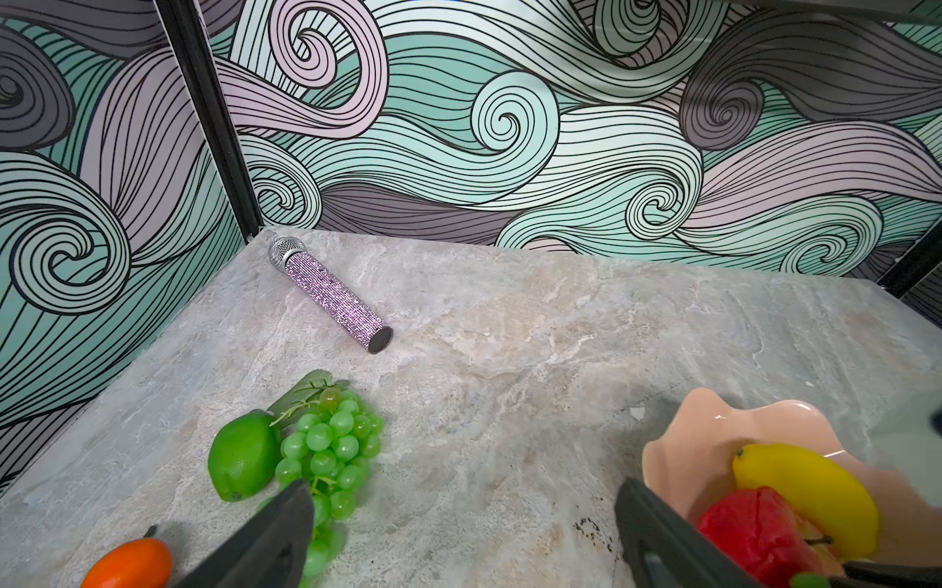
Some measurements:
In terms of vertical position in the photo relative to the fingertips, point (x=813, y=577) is further down.
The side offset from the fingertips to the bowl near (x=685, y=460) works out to 7.6 inches right.
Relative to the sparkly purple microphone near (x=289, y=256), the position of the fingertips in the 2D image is lower.
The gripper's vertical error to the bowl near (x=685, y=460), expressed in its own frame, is 6.0 inches down.
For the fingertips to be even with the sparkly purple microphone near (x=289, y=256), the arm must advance 14.7 inches.
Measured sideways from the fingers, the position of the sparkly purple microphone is 9.2 inches left.
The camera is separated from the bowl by 11.2 inches.
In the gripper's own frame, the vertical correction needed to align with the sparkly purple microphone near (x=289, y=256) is 2.4 inches down.
